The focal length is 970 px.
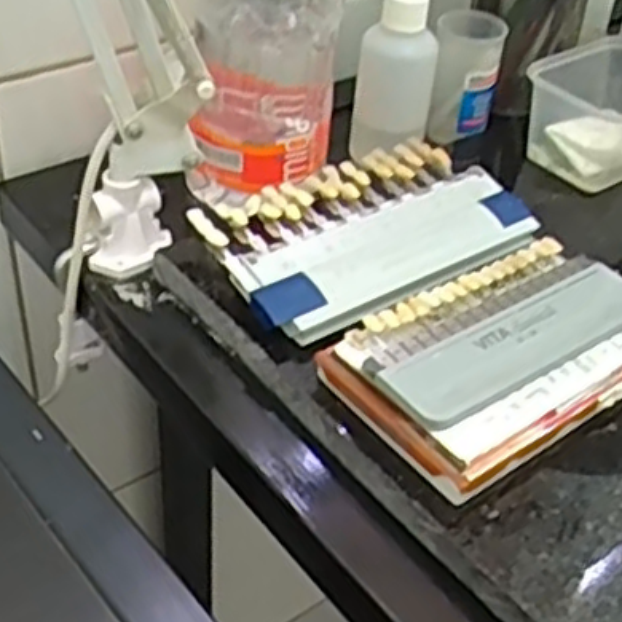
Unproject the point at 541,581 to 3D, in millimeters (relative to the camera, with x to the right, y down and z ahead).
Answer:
(89, 105, 372)

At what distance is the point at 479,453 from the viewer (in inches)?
15.56

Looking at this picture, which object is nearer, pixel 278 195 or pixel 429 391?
pixel 429 391

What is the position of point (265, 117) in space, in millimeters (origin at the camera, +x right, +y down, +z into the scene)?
(-25, -109, 544)

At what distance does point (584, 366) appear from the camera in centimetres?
44.1

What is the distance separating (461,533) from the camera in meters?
0.388

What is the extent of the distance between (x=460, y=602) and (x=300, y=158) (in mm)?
273

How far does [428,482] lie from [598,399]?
9.2 centimetres

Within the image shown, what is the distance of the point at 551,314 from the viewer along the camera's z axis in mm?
456

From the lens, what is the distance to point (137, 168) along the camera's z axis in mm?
511

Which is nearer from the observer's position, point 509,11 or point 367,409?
point 367,409

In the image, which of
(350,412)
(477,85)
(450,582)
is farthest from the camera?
(477,85)

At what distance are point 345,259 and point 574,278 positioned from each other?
11.6 cm

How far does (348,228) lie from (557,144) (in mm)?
172

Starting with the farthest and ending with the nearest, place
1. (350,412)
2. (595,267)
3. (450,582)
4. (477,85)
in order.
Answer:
(477,85), (595,267), (350,412), (450,582)

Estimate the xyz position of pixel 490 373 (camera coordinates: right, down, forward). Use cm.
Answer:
(7.9, 2.8, 42.3)

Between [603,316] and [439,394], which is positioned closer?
[439,394]

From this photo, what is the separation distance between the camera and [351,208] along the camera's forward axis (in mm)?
528

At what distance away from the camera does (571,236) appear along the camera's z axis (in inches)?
22.62

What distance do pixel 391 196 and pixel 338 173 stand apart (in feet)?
0.106

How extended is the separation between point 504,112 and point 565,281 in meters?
0.259

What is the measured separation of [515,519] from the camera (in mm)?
394

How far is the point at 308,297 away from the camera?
1.568 feet
